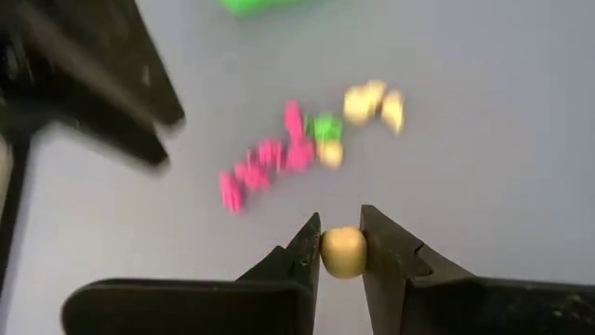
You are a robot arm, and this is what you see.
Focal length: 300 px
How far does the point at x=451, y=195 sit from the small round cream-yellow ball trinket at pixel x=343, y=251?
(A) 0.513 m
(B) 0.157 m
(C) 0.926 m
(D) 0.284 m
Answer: B
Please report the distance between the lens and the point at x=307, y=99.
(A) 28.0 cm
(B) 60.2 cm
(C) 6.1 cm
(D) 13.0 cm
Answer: A
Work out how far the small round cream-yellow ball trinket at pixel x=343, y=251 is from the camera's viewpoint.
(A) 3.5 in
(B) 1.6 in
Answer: A
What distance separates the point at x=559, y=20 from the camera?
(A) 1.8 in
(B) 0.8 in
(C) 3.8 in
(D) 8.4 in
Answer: D
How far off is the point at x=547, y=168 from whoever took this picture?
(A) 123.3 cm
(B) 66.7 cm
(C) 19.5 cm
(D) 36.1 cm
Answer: C
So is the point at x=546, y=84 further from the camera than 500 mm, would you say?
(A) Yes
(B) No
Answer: B
